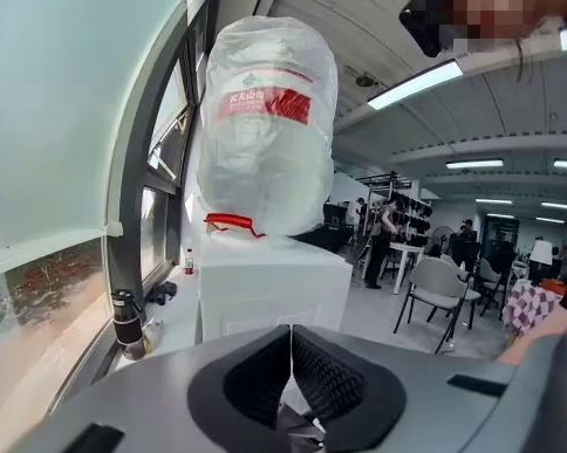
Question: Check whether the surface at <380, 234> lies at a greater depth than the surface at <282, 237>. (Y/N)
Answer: Y.

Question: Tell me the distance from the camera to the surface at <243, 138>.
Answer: Roughly 267 mm.

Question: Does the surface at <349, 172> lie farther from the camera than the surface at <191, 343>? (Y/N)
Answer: Y.

